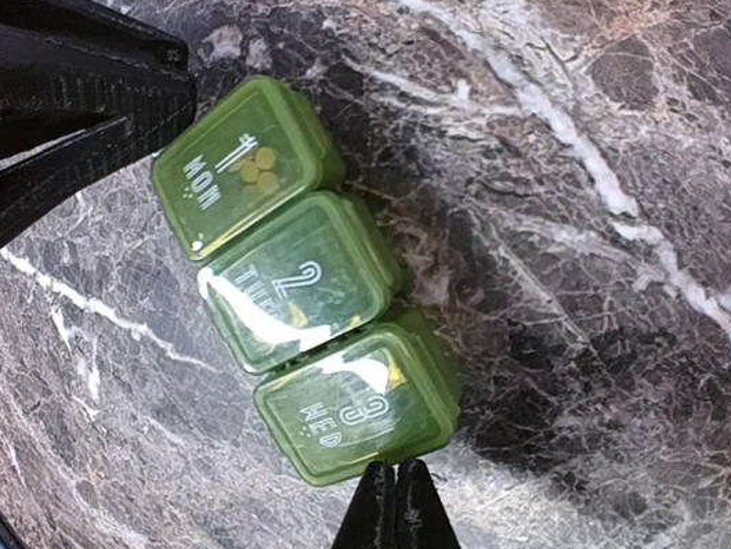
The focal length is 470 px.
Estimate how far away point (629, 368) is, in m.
0.099
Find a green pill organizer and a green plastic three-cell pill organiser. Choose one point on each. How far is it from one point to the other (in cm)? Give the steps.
Green pill organizer: at (260, 151), depth ≈ 9.5 cm
Green plastic three-cell pill organiser: at (312, 273), depth ≈ 9.4 cm
Offset in the image plane ≈ 2.7 cm
Depth offset = 9.5 − 9.4 = 0.1 cm
Distance = √(offset in the image plane² + depth offset²) = √(2.7² + 0.1²) = 2.7 cm
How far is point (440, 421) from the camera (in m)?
0.089
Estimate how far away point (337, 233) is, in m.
0.092
